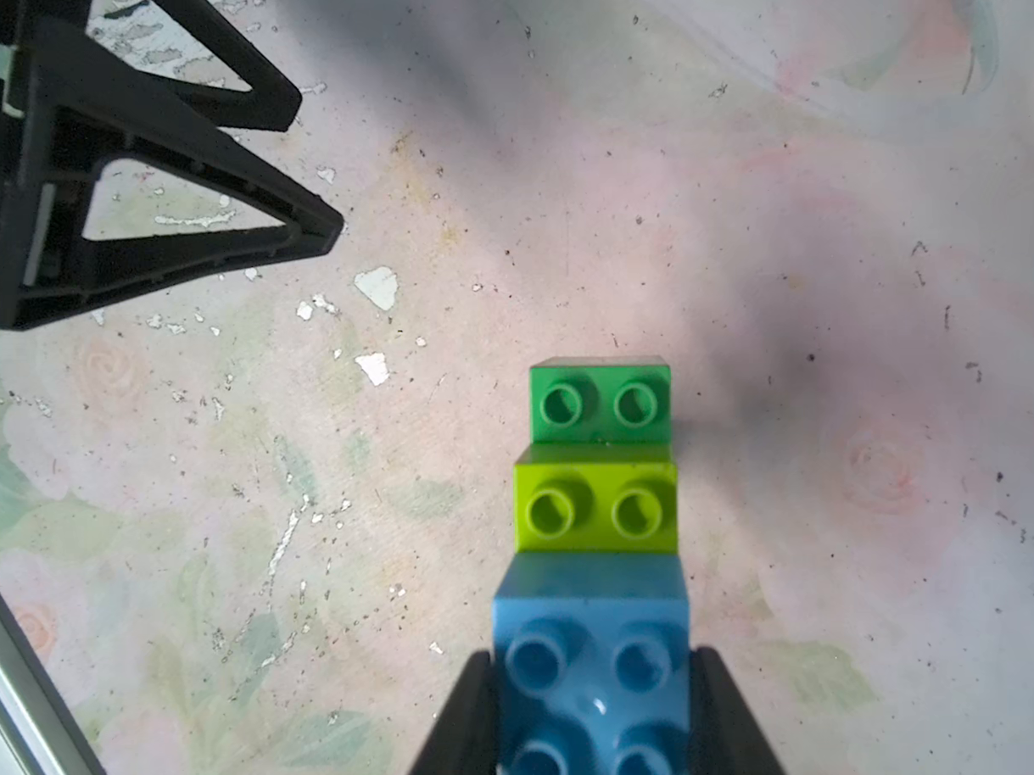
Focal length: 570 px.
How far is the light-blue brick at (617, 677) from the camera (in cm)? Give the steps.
Physical size ≈ 2.9 cm
Edges: (498, 679), (687, 677)
Apparent size = √((687 - 498)² + (679 - 677)²) = 189 px
Distance from the camera = focal length × physical size / apparent size = 570 × 2.9 / 189 = 8.7 cm
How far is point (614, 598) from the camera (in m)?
0.087
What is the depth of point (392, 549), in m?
0.272
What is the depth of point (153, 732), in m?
0.285
